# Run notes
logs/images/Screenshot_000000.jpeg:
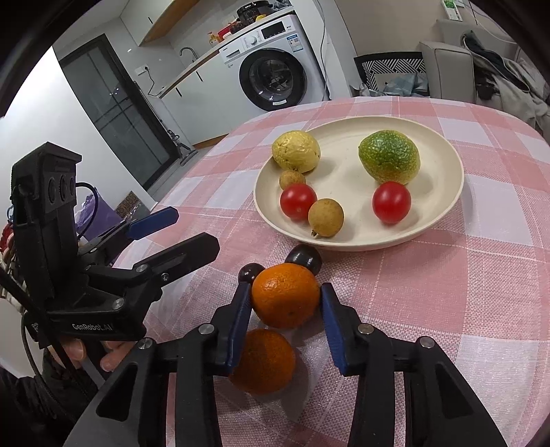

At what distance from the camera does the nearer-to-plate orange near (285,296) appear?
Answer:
10.4 cm
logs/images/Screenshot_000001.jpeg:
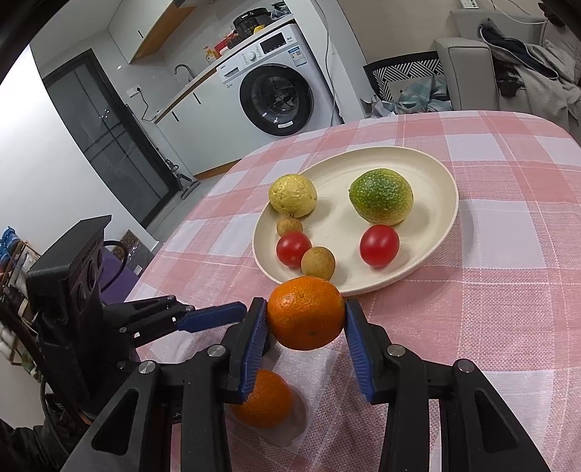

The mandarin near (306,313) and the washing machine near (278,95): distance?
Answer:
161.5 cm
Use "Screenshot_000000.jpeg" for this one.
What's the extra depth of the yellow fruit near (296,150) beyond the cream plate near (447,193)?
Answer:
6.7 cm
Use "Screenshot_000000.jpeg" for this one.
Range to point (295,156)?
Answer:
19.4 cm
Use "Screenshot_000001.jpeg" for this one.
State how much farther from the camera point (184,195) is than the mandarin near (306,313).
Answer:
214.8 cm
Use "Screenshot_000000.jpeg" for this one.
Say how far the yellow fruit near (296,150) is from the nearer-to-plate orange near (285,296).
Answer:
14.4 cm
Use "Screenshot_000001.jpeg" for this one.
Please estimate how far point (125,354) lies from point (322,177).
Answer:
27.7 cm
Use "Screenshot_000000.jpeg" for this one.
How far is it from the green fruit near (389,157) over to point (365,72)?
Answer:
162.8 cm
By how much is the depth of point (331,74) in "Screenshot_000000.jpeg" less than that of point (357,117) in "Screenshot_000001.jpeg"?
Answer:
24.3 cm
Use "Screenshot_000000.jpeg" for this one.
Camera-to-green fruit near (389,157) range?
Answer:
13.4 cm
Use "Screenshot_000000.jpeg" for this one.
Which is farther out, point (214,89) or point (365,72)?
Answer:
Point (214,89)
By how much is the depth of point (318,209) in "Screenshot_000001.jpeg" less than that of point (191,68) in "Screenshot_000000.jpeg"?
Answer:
96.0 cm
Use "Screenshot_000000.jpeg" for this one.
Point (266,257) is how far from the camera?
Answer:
17.4 cm
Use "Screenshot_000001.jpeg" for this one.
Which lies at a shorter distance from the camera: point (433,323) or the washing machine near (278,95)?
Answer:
Point (433,323)
